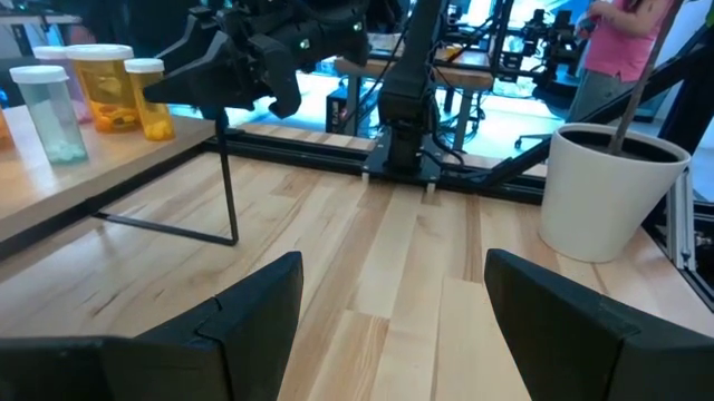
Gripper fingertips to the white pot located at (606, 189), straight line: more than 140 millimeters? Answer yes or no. yes
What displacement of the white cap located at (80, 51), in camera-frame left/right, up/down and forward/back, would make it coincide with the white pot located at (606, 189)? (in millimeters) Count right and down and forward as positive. 471, 105, 86
